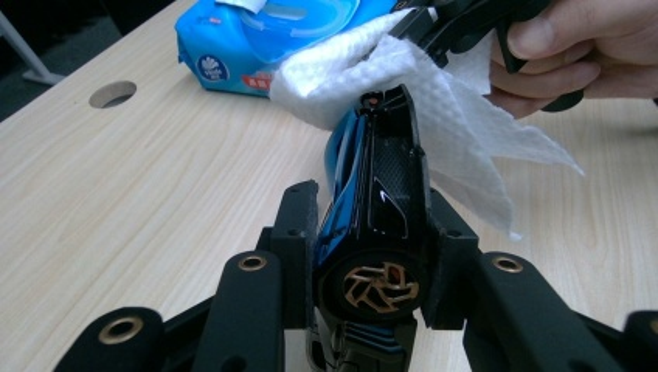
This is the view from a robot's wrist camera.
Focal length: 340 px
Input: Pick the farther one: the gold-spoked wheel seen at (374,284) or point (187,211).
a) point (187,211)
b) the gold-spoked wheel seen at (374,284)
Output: a
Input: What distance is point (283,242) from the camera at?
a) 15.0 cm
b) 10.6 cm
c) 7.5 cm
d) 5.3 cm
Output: c
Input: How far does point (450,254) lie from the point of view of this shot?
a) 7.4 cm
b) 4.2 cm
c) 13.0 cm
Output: a
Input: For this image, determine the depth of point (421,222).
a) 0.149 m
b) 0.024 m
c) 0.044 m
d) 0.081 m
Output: d
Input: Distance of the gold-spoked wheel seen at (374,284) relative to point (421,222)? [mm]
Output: 19 mm
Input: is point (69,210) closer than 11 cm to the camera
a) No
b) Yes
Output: a
